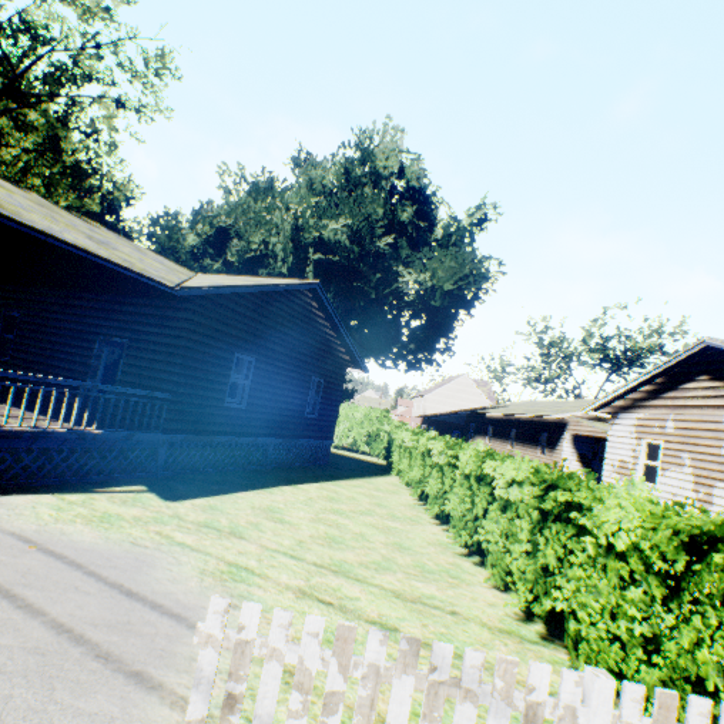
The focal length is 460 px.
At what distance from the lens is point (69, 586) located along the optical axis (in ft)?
16.0

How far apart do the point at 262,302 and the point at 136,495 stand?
23.0 feet

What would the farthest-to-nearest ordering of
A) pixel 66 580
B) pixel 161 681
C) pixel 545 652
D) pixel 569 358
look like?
pixel 569 358
pixel 545 652
pixel 66 580
pixel 161 681

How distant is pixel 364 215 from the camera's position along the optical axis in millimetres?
38746

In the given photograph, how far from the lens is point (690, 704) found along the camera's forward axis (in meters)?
2.82

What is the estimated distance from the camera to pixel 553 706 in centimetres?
279

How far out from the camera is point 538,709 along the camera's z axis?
9.04 feet

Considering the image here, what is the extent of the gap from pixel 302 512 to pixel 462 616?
4.89 metres

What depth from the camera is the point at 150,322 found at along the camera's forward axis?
11.7 meters

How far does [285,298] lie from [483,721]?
12819 millimetres

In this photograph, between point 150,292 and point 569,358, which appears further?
point 569,358

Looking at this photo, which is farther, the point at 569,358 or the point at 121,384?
the point at 569,358

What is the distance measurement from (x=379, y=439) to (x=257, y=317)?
15647 mm

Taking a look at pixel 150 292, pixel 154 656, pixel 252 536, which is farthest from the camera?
pixel 150 292

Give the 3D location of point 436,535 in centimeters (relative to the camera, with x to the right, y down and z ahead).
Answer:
(177, 419, 1118)

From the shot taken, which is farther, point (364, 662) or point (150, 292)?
point (150, 292)

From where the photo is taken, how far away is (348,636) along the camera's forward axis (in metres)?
2.72

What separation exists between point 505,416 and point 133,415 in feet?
103

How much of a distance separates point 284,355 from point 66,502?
8809 mm

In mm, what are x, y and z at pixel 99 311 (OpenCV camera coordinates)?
(-7582, -1460, 12547)

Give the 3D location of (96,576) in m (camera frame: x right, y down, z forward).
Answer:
(-3.23, 2.59, 5.25)

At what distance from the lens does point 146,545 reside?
6.55 meters

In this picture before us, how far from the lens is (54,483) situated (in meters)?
8.53
